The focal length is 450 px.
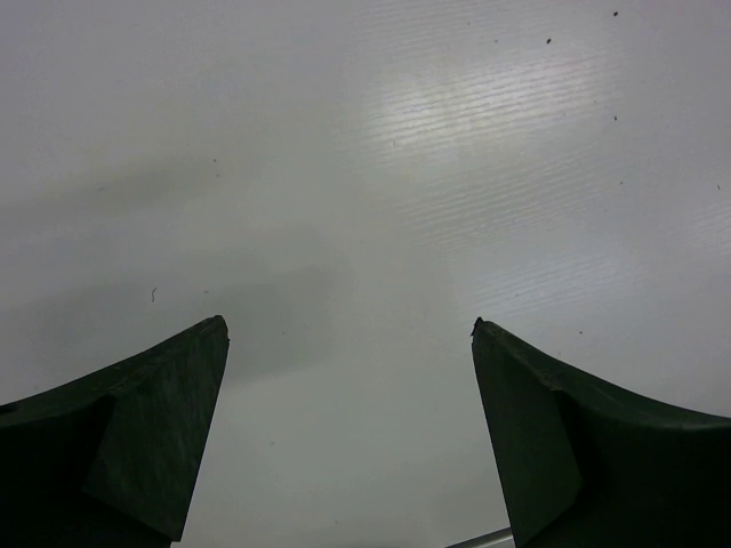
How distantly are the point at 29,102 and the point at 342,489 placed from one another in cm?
32.7

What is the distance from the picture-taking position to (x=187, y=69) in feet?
0.85

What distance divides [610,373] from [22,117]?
43.2cm

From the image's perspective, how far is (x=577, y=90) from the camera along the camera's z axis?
28.9cm

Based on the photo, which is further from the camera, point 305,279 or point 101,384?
point 305,279

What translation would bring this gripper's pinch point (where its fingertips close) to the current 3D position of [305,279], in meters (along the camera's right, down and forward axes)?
(-0.036, -0.015, 0.148)

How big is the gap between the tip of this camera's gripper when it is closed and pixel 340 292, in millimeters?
154

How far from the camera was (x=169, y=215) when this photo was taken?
0.28 metres

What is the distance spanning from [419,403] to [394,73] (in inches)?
8.97

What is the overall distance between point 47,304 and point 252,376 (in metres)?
0.14

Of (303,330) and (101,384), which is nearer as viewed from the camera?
(101,384)

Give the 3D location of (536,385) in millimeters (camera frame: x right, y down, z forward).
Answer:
(35, 23, 94)

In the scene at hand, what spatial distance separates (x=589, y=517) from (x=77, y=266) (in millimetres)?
303

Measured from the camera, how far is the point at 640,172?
0.31m

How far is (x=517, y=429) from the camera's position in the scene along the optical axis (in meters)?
0.11

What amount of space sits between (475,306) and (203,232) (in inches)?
7.49

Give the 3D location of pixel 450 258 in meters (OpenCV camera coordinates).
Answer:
(0.055, -0.011, 0.307)

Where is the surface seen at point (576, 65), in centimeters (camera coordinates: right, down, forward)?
(13.3, -13.4, 28.5)

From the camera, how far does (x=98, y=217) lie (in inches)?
10.71

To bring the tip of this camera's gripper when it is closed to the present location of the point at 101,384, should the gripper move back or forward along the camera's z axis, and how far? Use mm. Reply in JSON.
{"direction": "back", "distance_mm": 60}

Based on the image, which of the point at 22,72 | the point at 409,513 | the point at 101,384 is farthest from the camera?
the point at 409,513

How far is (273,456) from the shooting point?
32.8cm

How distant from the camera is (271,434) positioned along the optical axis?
1.060 ft

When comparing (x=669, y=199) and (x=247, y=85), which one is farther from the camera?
(x=669, y=199)

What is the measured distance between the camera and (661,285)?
333 millimetres

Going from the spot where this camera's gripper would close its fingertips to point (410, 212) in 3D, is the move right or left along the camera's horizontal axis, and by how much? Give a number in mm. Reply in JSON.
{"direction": "right", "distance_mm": 34}

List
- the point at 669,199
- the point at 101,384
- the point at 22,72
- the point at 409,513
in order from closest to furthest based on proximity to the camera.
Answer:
1. the point at 101,384
2. the point at 22,72
3. the point at 669,199
4. the point at 409,513
